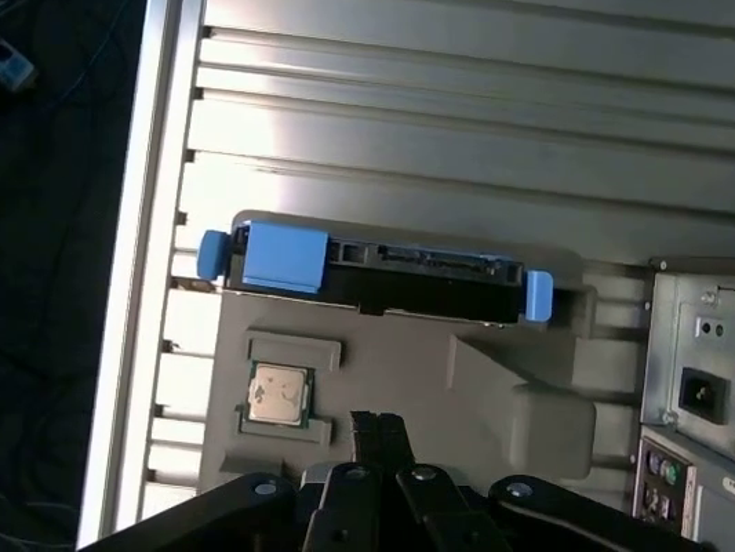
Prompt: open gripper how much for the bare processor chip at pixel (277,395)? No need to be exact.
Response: 36 mm.

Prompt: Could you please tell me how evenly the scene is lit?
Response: Unevenly, with bright glare and dark areas

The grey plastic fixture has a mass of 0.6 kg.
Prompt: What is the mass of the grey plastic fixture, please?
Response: 0.6 kg

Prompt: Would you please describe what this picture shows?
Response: A black gripper points at a grey fixture holding a processor chip and a black part with blue clips, on a slatted metal surface beside a computer case.

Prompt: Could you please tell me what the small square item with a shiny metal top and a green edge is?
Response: It is a computer processor chip.

